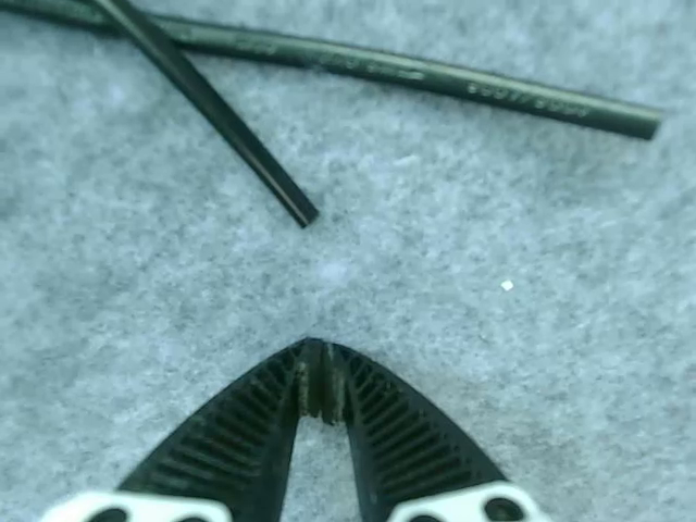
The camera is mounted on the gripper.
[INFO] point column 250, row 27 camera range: 9cm
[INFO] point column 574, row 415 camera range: 12cm
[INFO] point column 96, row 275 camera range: 11cm
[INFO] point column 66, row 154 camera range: 10cm
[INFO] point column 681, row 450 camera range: 12cm
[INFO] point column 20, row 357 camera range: 12cm
